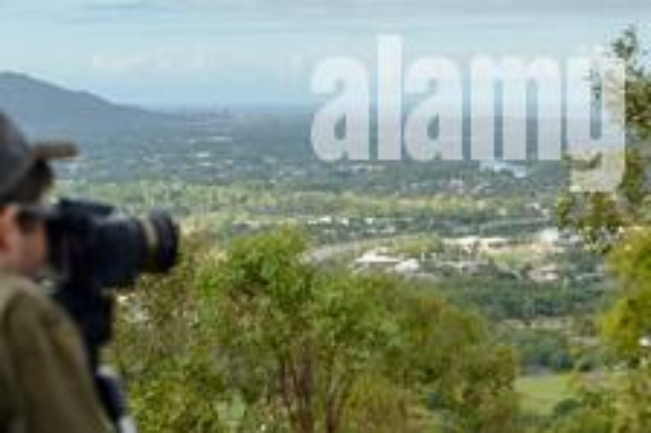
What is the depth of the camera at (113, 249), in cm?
294.3
